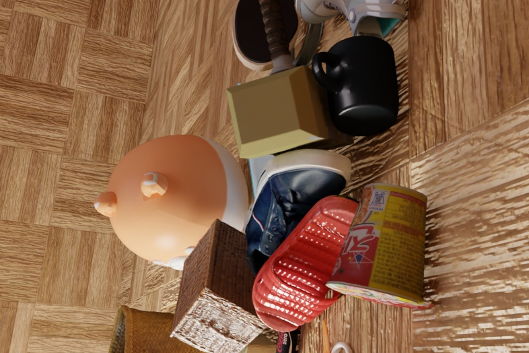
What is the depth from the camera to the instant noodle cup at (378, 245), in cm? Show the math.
Opposite edges: (381, 183), (381, 303)
True size across the line of sight ≈ 12.4 cm
Apparent size = 303 - 183 = 120 px
Focal length ≈ 620 px
Distance = focal length * true size / apparent size = 620 * 12.4 / 120 = 64.1 cm
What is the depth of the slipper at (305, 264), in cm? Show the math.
Opposite edges: (358, 205), (260, 319)
True size across the line of sight ≈ 19.0 cm
Apparent size = sqrt((358 - 260)^2 + (319 - 205)^2) = 150 px
Distance = focal length * true size / apparent size = 620 * 19.0 / 150 = 78.5 cm
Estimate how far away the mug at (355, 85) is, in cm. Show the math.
Opposite edges: (355, 36), (355, 136)
True size across the line of sight ≈ 11.9 cm
Apparent size = 136 - 36 = 100 px
Distance = focal length * true size / apparent size = 620 * 11.9 / 100 = 73.8 cm
